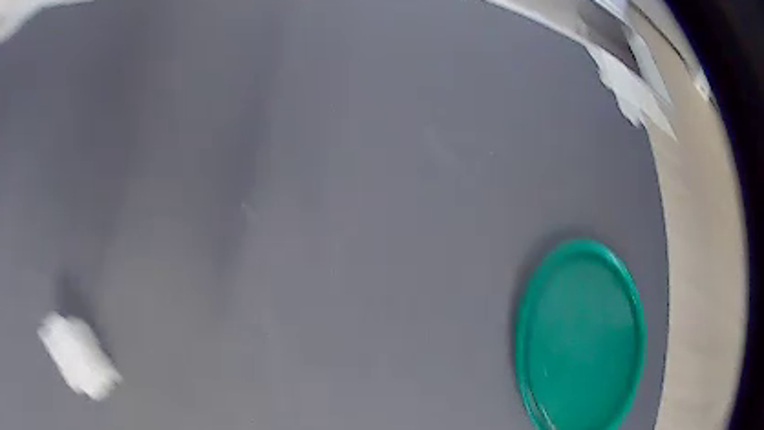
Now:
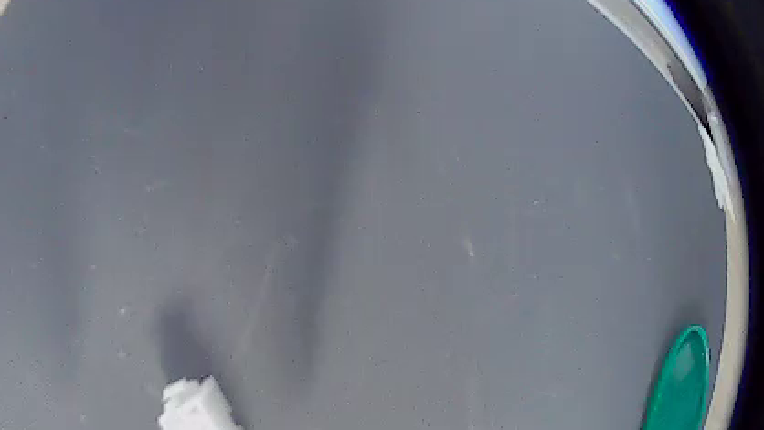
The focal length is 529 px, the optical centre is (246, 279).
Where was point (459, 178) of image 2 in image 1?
[243, 163]
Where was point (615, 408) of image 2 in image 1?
[458, 326]
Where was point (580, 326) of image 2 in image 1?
[381, 254]
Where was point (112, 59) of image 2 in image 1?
[25, 134]
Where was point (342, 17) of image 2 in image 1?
[162, 73]
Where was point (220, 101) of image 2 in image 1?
[85, 149]
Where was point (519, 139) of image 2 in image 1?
[300, 122]
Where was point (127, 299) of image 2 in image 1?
[38, 278]
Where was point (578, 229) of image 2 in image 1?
[367, 177]
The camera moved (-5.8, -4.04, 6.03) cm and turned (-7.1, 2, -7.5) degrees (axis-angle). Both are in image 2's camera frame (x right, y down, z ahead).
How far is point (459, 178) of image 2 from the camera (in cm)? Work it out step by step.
Match in image 1: (243, 163)
Lens distortion: too large to triangulate
Depth by eye ≈ 12.7 cm
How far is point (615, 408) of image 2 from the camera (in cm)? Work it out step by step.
Match in image 1: (458, 326)
Lens distortion: too large to triangulate
Depth by eye ≈ 12.0 cm
